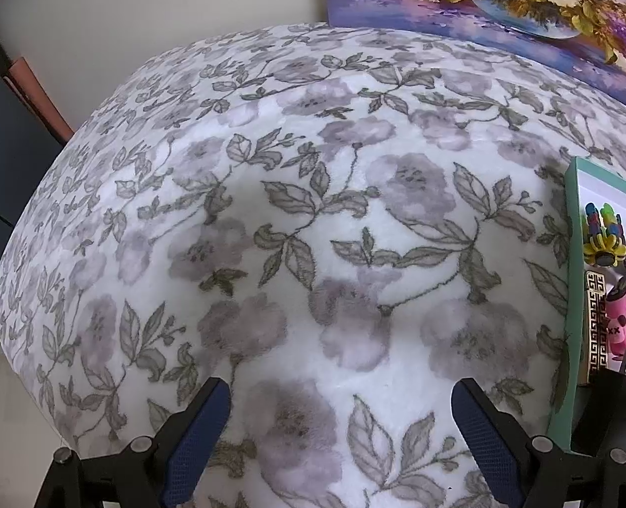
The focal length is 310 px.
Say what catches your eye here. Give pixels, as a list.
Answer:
- pink watch (623, 327)

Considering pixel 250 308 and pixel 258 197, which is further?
pixel 258 197

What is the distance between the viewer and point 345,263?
0.667 feet

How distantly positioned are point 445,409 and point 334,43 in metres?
0.47

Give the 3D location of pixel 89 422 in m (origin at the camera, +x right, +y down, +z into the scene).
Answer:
(-0.201, 0.134, 0.184)

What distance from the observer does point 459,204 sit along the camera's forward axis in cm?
20.8

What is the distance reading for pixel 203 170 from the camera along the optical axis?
28.2 centimetres

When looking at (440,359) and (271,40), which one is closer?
(440,359)

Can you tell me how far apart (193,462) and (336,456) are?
10.7cm

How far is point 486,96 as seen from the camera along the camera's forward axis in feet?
0.87

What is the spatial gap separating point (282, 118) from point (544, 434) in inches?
13.74

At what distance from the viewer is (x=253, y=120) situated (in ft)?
1.00

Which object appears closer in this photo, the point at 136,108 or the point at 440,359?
the point at 440,359

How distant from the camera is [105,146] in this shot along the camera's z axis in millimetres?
389

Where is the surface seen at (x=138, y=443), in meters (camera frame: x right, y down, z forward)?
(-0.050, 0.049, 0.062)

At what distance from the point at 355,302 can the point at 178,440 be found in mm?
140

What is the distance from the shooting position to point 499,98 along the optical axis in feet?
0.85

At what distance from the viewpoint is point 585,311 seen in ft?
0.45
